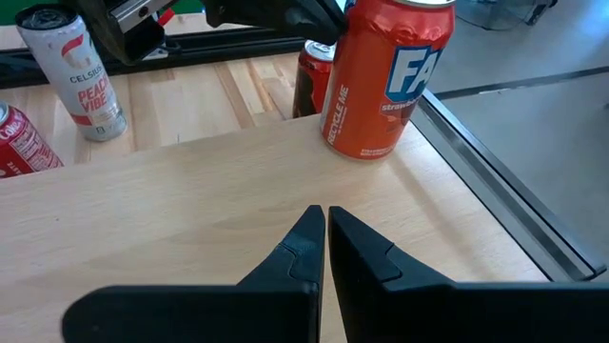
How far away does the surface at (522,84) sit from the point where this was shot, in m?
2.202 m

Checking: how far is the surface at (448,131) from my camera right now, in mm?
253 mm

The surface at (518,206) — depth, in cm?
21.3 cm

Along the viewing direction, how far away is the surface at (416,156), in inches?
10.2 in

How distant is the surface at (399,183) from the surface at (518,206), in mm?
81 mm

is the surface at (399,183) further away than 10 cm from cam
yes

